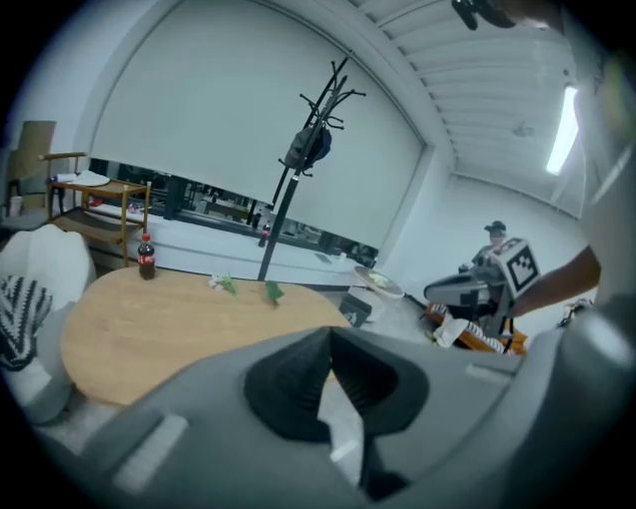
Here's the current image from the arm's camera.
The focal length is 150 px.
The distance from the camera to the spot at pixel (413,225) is 2.08 m.
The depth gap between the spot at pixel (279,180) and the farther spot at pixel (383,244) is 1.02 m.
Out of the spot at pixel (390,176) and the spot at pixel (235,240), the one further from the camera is the spot at pixel (390,176).
